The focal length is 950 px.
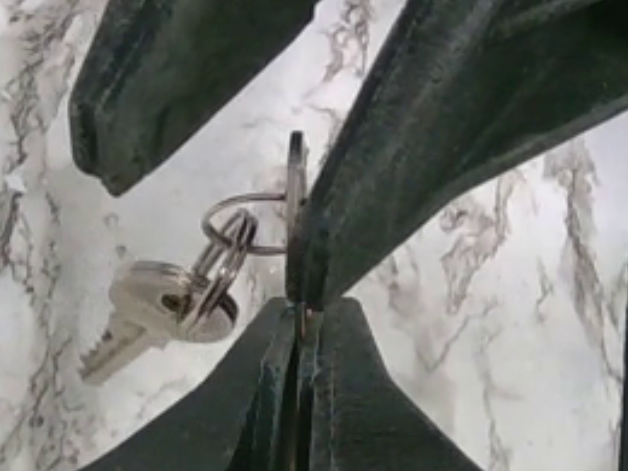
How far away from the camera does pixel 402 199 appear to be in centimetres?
11.2

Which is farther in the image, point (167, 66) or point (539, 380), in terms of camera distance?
point (539, 380)

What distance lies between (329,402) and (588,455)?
38.5 centimetres

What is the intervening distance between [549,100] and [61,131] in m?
0.258

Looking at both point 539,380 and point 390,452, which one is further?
point 539,380

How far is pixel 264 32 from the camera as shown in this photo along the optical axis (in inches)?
5.26

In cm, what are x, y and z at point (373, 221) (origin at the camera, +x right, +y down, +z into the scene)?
(0.7, -0.2, 10.7)

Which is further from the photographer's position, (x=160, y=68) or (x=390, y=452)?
(x=160, y=68)

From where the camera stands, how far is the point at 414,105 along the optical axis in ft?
0.330

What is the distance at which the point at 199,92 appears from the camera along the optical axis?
124mm

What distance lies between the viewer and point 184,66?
0.384 feet

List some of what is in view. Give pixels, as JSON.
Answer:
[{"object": "thin silver key", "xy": [295, 189]}]

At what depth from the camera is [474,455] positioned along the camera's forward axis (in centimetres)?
41.2

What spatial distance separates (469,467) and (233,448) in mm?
21

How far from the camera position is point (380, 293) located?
1.361ft

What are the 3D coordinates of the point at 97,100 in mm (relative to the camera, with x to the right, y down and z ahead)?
(-24, -15, 108)

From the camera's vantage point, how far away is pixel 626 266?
51.9 centimetres
